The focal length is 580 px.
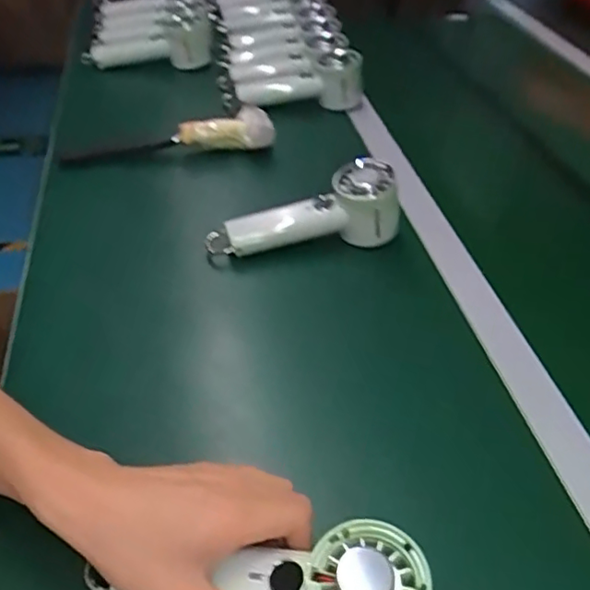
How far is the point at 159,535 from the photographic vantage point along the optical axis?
1.009ft

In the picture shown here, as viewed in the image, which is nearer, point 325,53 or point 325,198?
point 325,198

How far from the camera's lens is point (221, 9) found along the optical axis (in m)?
1.219

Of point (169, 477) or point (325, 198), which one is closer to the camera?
point (169, 477)

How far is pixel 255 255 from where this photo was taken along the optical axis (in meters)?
0.592

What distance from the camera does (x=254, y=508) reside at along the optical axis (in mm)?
328

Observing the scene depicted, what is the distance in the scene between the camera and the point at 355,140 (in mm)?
822

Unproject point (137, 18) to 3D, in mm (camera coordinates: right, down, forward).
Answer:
(-277, -486, 1027)

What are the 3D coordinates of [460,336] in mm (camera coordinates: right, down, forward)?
(150, 37, 529)

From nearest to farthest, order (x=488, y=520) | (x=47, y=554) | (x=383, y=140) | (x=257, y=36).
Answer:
1. (x=47, y=554)
2. (x=488, y=520)
3. (x=383, y=140)
4. (x=257, y=36)

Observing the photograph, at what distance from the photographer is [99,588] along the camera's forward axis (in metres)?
0.343

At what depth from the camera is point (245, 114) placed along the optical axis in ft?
2.507

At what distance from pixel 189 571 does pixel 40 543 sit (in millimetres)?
126

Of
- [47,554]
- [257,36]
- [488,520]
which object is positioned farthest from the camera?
[257,36]

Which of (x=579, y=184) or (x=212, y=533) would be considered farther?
(x=579, y=184)

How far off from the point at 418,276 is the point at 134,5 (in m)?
0.852

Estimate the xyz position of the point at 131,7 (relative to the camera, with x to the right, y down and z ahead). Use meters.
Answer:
(-0.307, -0.538, 1.094)

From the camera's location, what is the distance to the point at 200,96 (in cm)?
97.8

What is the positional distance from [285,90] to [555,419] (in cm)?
64.0

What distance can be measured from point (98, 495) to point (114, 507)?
0.042 ft

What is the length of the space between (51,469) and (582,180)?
1.189 m

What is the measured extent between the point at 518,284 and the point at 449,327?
117.8 cm

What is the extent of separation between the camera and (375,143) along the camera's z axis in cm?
83.1
